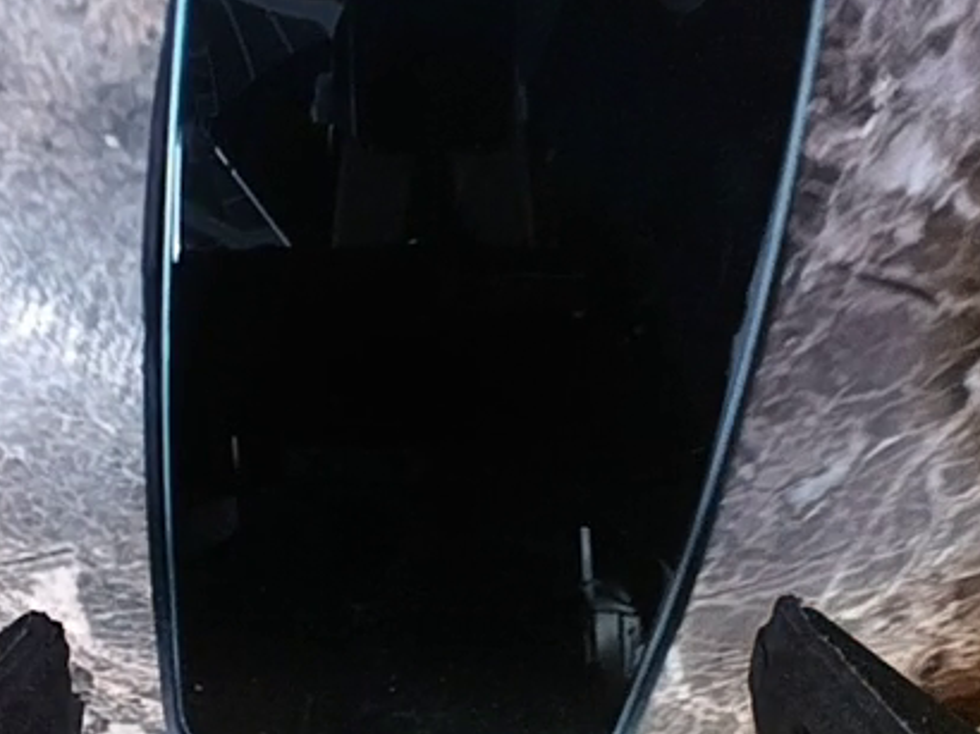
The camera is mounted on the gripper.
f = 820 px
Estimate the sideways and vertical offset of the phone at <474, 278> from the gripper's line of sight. Go 0.006 m to the right and 0.044 m up.
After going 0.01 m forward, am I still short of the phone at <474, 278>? yes
